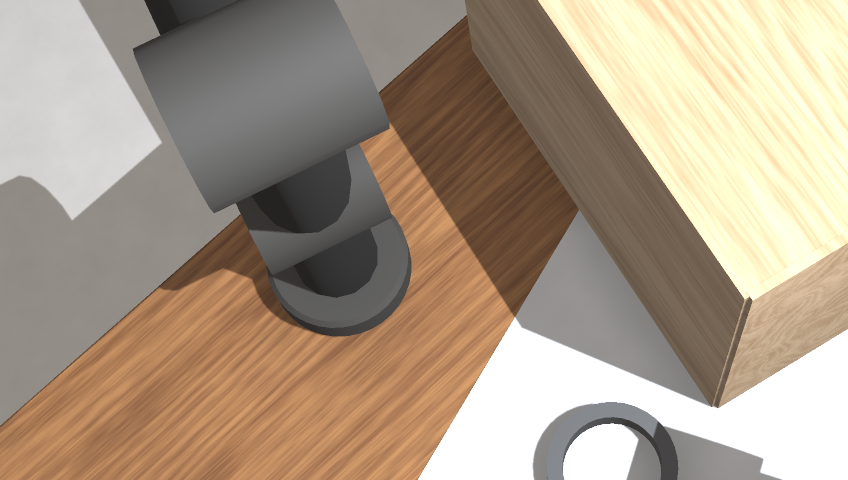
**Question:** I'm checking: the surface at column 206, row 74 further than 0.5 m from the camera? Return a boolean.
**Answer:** True

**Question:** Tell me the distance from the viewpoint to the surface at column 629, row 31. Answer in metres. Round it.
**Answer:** 1.12 m.

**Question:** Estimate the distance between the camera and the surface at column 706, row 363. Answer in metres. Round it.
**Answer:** 1.28 m.

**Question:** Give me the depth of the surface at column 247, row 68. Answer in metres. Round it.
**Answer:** 0.79 m.

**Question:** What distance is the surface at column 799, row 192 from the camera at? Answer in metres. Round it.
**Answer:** 1.08 m.

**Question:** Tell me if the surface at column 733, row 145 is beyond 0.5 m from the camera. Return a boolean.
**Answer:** True

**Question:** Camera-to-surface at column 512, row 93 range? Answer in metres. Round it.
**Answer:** 1.40 m.

